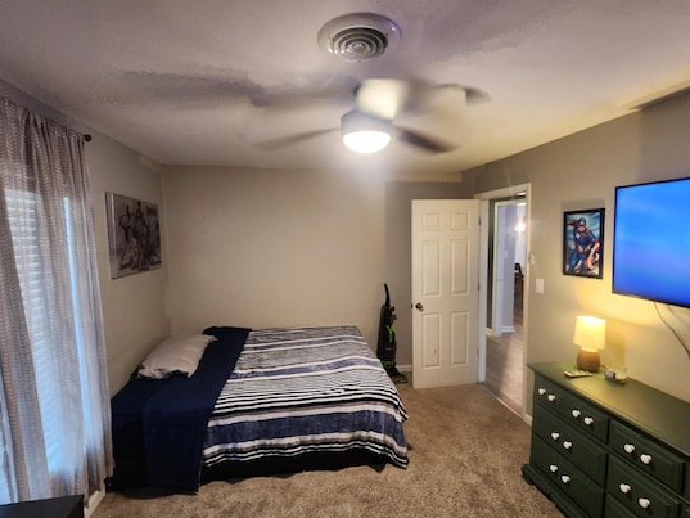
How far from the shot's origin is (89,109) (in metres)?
1.94

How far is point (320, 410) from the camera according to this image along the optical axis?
241cm

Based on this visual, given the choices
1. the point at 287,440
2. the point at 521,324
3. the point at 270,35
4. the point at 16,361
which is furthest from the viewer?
the point at 521,324

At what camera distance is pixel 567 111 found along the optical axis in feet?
6.65

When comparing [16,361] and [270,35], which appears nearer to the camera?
[270,35]

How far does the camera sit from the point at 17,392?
4.68ft

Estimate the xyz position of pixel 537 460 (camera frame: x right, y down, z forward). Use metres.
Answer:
(1.25, 1.31, 2.29)

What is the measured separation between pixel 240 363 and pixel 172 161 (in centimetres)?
204

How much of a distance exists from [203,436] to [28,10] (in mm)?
2229

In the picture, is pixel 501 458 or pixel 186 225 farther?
pixel 186 225

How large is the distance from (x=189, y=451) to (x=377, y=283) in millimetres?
2478

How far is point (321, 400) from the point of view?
2.43 metres

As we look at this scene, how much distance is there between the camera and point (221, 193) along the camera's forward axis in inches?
147

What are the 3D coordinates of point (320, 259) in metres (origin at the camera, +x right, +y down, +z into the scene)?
(-0.28, 0.00, 3.97)

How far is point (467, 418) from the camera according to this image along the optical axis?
312cm

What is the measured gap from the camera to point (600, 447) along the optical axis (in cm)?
182

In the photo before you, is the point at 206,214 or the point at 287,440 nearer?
the point at 287,440

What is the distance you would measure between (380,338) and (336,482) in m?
1.79

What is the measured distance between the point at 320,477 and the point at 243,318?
77.2 inches

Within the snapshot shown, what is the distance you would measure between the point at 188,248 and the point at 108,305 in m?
1.35

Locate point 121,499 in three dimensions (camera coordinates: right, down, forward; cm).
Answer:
(-141, 151, 223)

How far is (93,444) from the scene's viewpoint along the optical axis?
202 centimetres

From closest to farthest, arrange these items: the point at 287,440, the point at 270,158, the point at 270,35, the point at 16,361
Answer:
the point at 270,35, the point at 16,361, the point at 287,440, the point at 270,158
